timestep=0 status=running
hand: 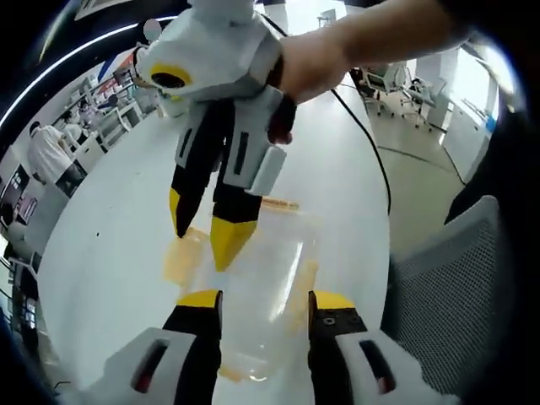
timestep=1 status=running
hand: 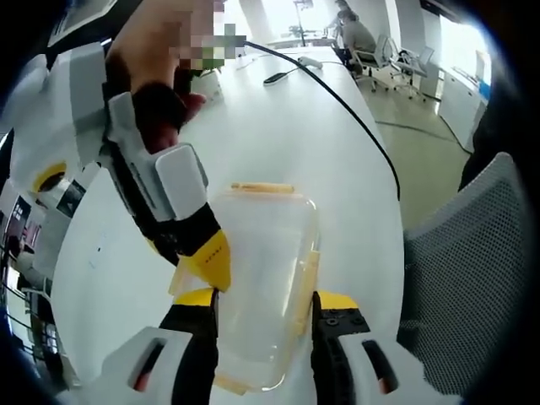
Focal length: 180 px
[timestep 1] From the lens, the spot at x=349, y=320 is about 6.5 centimetres away.
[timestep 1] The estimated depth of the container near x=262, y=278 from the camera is 19.8 centimetres.
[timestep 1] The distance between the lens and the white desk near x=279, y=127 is 35.4 centimetres.
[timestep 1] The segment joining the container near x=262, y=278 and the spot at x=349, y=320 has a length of 14.4 centimetres.
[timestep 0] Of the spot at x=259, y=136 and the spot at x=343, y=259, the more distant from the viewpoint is the spot at x=343, y=259.
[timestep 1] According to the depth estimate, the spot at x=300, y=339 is 15.0 centimetres from the camera.
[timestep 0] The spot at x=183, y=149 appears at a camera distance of 14.0 centimetres.
